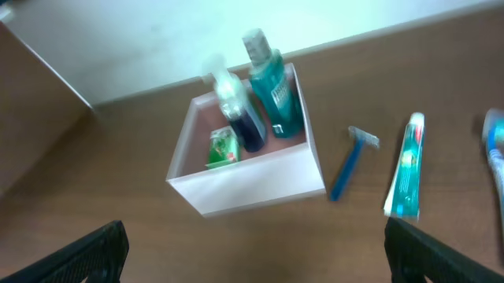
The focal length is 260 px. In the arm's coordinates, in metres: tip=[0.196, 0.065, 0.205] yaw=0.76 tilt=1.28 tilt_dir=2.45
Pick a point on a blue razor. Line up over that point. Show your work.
Blue razor: at (365, 138)
Where the gripper would land: below the picture
Offset right in the picture ≈ 0.092 m
Offset up in the picture ≈ 0.231 m
Picture right, in the arm's axes = (cos(yaw), sin(yaw)) = (cos(0.76), sin(0.76)) = (0.725, 0.689)
Picture up, in the arm's axes = (-sin(yaw), cos(yaw)) = (-0.689, 0.725)
Move = offset right × picture right + offset up × picture up = 0.092 × (0.725, 0.689) + 0.231 × (-0.689, 0.725) = (-0.092, 0.231) m
Goal = tip + move = (0.196, 0.065) + (-0.092, 0.231) = (0.104, 0.296) m
Length of the move = √((-0.092)² + 0.231²) = 0.249 m
Lined up to begin with (within 0.02 m)? 0.249 ≥ 0.02, so no
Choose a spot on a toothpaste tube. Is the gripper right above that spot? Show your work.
Toothpaste tube: at (402, 201)
Where the gripper would land: below the picture
Offset right in the picture ≈ 0.099 m
Offset up in the picture ≈ 0.119 m
Picture right, in the arm's axes = (cos(yaw), sin(yaw)) = (cos(0.76), sin(0.76)) = (0.725, 0.689)
Picture up, in the arm's axes = (-sin(yaw), cos(yaw)) = (-0.689, 0.725)
Move = offset right × picture right + offset up × picture up = 0.099 × (0.725, 0.689) + 0.119 × (-0.689, 0.725) = (-0.010, 0.154) m
Goal = tip + move = (0.196, 0.065) + (-0.010, 0.154) = (0.186, 0.219) m
Length of the move = √((-0.010)² + 0.154²) = 0.154 m
Lined up (within 0.02 m)? 0.154 ≥ 0.02, so no
